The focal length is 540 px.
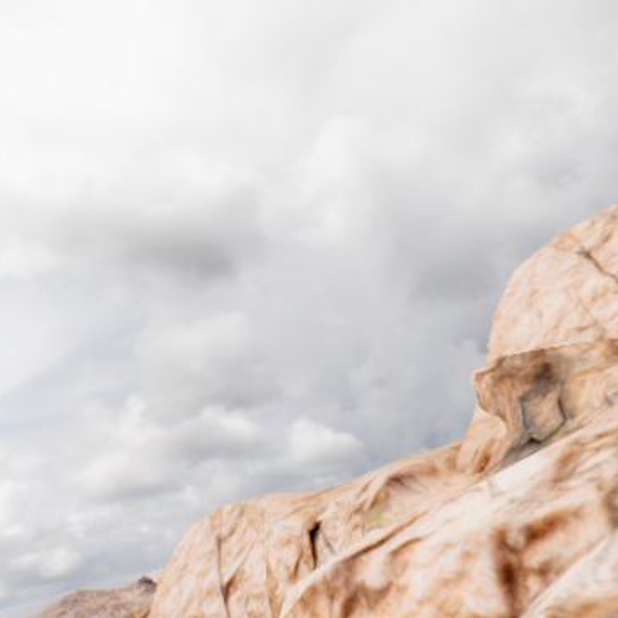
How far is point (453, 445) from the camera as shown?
1511 inches

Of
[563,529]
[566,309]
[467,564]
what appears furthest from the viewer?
[566,309]

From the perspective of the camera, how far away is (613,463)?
13614 mm

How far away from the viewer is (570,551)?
1265 cm

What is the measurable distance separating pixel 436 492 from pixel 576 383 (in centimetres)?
1085

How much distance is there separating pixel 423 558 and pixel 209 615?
39.1 meters

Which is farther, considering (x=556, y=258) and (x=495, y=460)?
(x=556, y=258)

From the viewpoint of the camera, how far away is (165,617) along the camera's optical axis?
50.5 metres

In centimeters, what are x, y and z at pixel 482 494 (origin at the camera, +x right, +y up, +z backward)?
(457, -479, -1531)

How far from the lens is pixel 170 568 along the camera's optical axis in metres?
53.2

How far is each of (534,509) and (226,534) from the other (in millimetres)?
42619

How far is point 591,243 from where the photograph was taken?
37.0m

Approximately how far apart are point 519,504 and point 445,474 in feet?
73.9

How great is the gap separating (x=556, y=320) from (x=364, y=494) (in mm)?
16631

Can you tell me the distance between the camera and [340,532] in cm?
3740

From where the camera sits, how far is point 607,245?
3582 centimetres

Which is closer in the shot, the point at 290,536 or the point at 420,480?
the point at 420,480

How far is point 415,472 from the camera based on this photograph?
3563 centimetres

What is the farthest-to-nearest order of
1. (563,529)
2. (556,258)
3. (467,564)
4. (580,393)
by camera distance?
(556,258), (580,393), (467,564), (563,529)

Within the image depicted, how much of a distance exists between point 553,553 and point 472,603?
2227 millimetres

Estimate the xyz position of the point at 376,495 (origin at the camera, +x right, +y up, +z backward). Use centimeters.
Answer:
(403, -1112, -3488)

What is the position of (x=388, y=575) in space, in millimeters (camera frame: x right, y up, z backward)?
(1991, -6692, -14943)

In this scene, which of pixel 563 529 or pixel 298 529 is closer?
pixel 563 529
